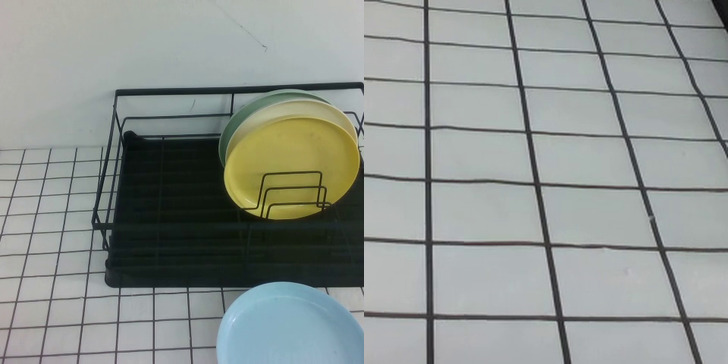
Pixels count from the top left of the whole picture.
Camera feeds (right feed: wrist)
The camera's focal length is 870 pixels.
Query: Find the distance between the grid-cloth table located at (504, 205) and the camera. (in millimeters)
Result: The grid-cloth table located at (504, 205) sits about 364 mm away.
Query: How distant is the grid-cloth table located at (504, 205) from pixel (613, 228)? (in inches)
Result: That's roughly 1.8 in.
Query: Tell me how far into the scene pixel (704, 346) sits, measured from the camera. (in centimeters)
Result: It's roughly 31.9 cm from the lens.
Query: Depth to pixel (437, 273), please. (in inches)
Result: 12.8 in or so.
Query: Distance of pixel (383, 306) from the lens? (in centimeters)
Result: 30.9 cm, roughly.
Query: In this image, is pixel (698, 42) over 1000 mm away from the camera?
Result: Nope.
